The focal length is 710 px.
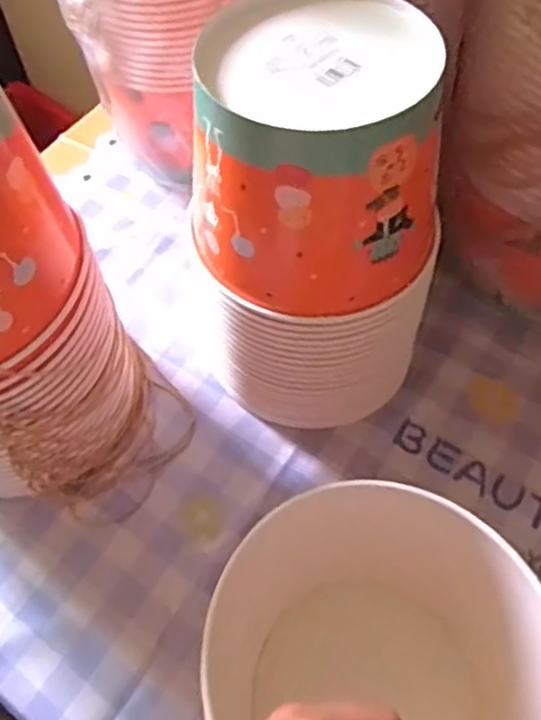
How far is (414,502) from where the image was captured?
1.648ft

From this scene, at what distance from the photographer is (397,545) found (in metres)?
0.499

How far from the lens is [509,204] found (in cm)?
48.5

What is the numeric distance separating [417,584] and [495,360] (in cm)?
18.7

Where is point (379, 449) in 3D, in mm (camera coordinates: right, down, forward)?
(78, 61, 549)

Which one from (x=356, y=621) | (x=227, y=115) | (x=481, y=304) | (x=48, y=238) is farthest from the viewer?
(x=481, y=304)

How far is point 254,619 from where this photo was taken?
19.03 inches

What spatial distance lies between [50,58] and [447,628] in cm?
112.4

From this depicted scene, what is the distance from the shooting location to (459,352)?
58.6 cm

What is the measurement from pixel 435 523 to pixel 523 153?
0.245m

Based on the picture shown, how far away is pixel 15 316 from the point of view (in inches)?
15.06

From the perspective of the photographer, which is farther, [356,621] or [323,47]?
[356,621]

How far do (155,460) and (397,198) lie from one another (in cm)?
28.0

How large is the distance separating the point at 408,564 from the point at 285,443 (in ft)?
0.384

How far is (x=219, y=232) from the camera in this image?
0.404 m

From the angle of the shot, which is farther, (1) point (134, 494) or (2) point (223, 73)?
(1) point (134, 494)

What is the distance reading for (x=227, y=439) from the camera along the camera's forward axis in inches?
21.84

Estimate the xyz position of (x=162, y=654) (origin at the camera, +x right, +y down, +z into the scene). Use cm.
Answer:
(-7.0, 18.1, 48.6)

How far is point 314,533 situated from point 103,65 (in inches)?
15.86

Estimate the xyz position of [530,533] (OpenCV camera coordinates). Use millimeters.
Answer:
(172, 111, 520)

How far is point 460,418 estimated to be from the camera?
22.10 inches

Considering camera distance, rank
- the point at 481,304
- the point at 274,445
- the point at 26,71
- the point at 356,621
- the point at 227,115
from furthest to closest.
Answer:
the point at 26,71, the point at 481,304, the point at 274,445, the point at 356,621, the point at 227,115

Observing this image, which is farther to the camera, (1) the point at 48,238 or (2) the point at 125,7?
(2) the point at 125,7
